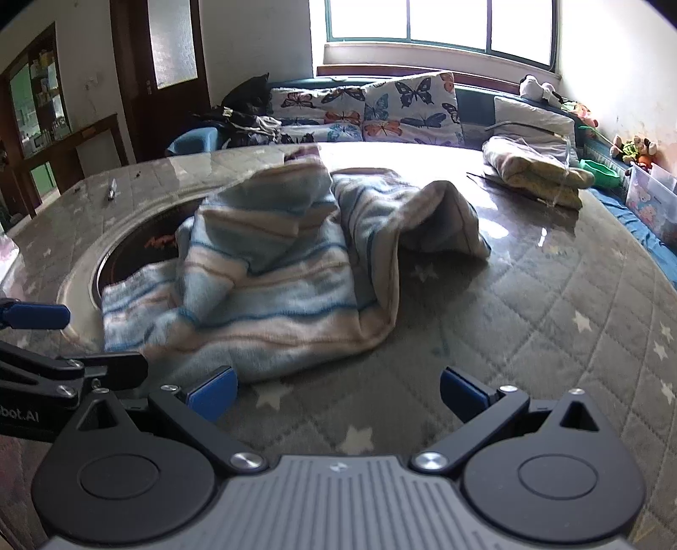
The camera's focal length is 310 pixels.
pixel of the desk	<550, 322>
